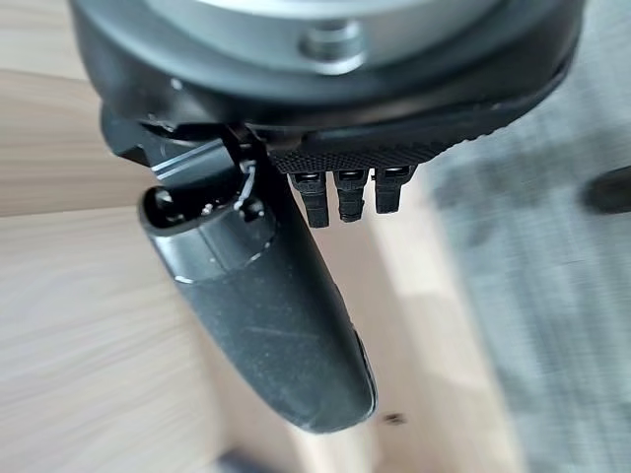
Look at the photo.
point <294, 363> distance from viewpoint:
0.083 metres
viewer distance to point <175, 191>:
0.069 metres
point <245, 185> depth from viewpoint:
0.065 metres
